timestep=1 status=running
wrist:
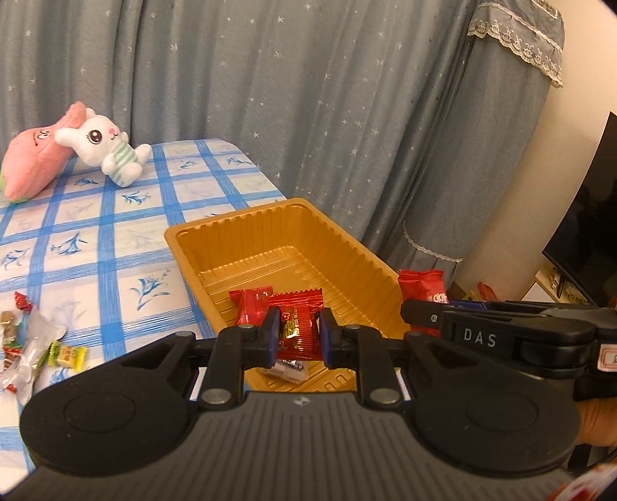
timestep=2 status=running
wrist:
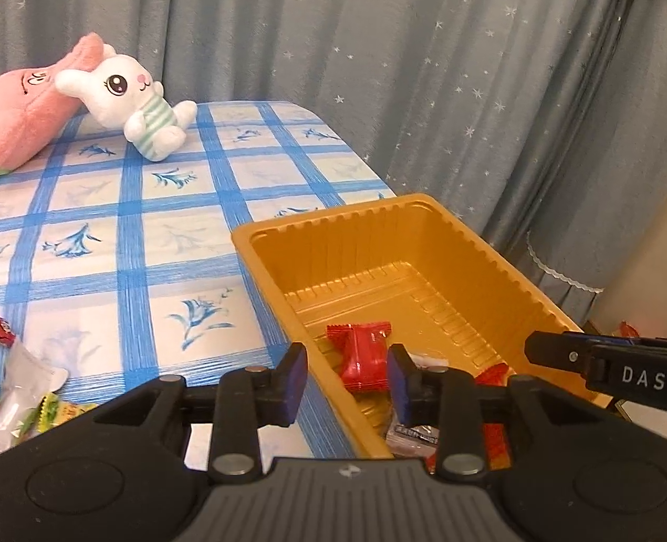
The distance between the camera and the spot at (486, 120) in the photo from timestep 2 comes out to 97.4 cm.
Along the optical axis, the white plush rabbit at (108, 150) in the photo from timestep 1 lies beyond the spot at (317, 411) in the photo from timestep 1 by 35.1 cm.
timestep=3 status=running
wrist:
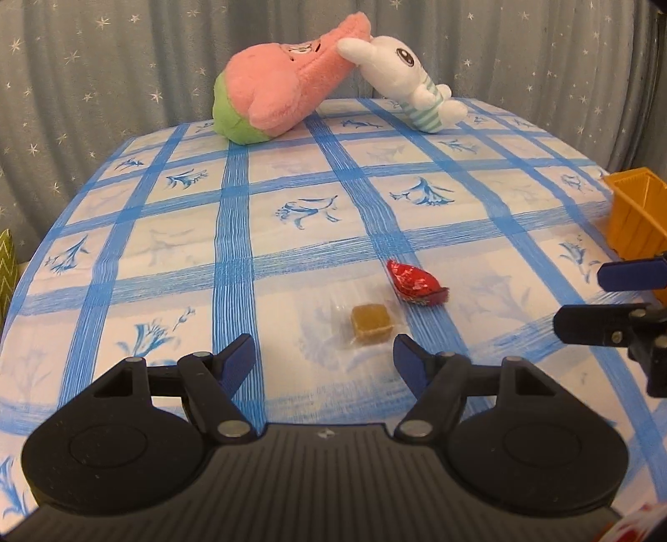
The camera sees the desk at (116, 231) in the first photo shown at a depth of 37.2 cm.
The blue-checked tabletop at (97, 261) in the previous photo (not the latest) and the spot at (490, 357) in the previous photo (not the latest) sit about 37.2 cm from each other.
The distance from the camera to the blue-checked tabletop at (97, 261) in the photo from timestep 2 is 32.1 cm.
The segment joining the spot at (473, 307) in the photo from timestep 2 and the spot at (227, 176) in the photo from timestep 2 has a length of 32.1 cm.
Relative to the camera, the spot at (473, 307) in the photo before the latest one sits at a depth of 35.0 cm.
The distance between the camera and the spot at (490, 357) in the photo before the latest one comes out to 32.9 cm.
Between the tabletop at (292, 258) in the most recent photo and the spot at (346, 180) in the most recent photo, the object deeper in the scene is the spot at (346, 180) in the most recent photo.
